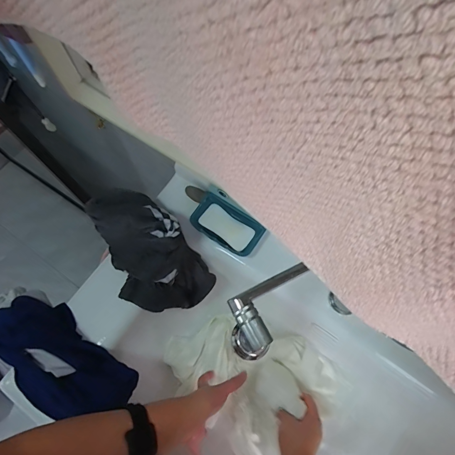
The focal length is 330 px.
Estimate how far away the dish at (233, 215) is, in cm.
61.0
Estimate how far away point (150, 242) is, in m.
0.516
